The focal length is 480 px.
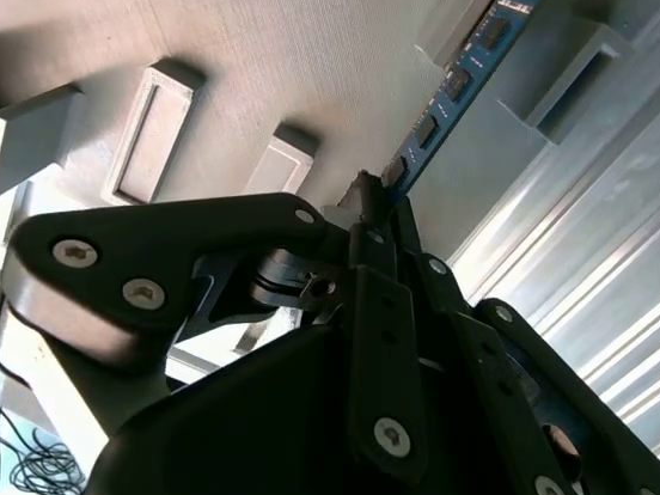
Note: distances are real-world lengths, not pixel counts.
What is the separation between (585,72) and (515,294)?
108mm

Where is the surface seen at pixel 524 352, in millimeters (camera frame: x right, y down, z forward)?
(46, 25, 111)

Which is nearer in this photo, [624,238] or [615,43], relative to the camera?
[615,43]

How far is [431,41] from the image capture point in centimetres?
15.4

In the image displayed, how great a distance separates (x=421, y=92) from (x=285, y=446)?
13.7 cm

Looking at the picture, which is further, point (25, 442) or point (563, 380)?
point (25, 442)

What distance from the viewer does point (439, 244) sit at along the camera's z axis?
0.658 feet

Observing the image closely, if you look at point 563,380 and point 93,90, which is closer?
point 563,380

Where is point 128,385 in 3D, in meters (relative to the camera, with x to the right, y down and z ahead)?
(-0.031, 0.021, 0.074)

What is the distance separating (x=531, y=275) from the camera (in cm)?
21.1

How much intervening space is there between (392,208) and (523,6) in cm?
6.7

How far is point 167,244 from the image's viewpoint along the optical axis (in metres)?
0.09

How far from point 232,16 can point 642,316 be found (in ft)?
0.72

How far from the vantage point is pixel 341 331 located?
0.09m

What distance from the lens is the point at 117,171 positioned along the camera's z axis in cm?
17.9

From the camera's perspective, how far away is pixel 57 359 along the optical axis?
72mm

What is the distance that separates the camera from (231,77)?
169mm
